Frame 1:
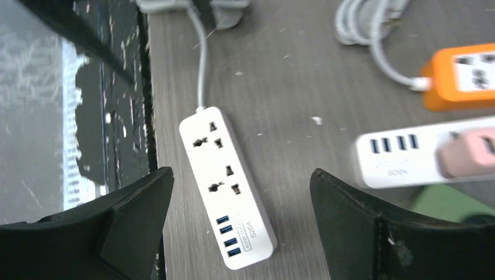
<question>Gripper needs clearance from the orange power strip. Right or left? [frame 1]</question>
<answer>left</answer>
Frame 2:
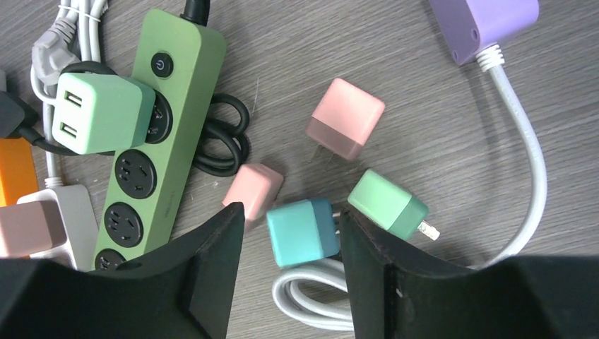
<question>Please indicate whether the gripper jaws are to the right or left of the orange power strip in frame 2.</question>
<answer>right</answer>
